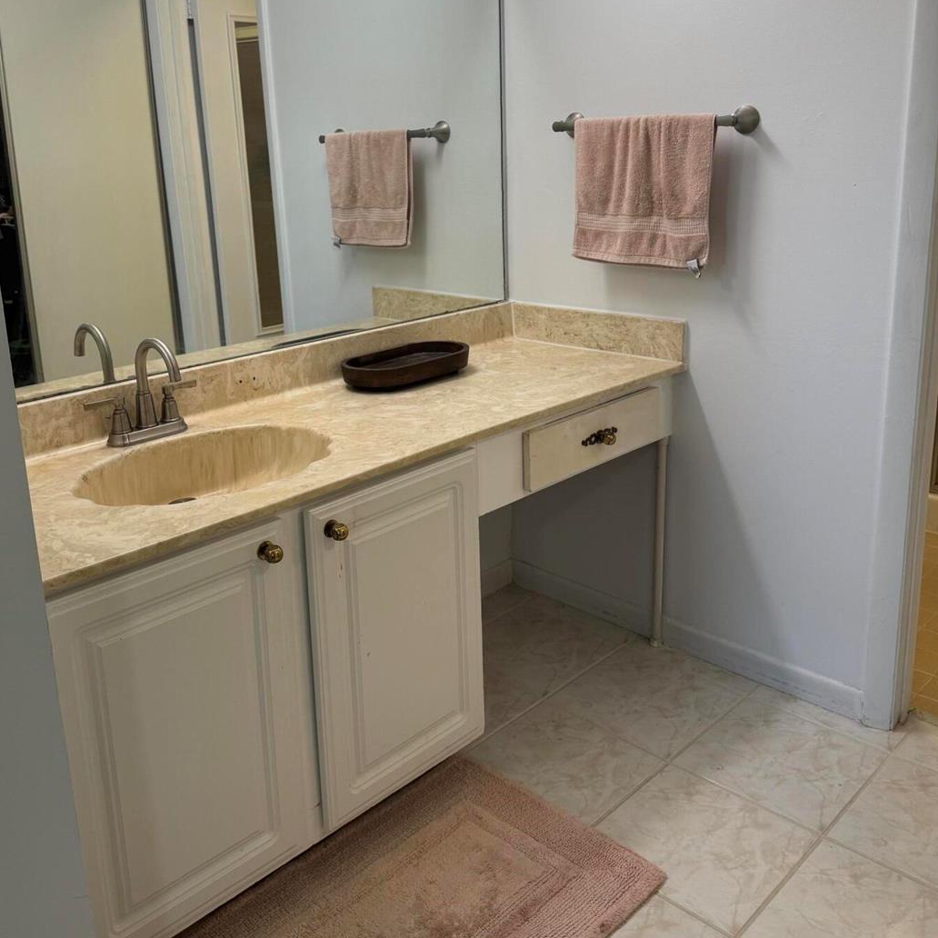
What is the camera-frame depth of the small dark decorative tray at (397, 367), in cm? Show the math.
Opposite edges: (344, 382), (469, 352)
True span parallel to the image plane ≈ 30.4 cm
Span in pixels = √((469 - 344)² + (382 - 352)²) = 129 px
Focal length ≈ 970 px
Distance = focal length × true span / span in pixels = 970 × 30.4 / 129 = 228.6 cm
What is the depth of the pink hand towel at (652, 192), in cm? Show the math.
Opposite edges: (643, 116), (643, 266)
True span parallel to the image plane ≈ 34.9 cm
Span in pixels = 266 - 116 = 150 px
Distance = focal length × true span / span in pixels = 970 × 34.9 / 150 = 225.7 cm
